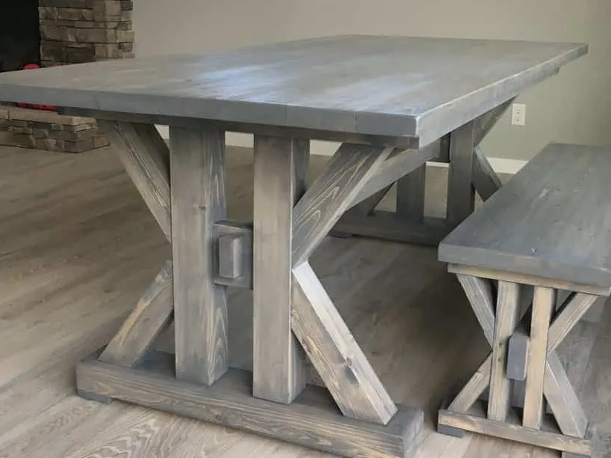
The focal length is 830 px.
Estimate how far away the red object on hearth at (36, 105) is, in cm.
497.3
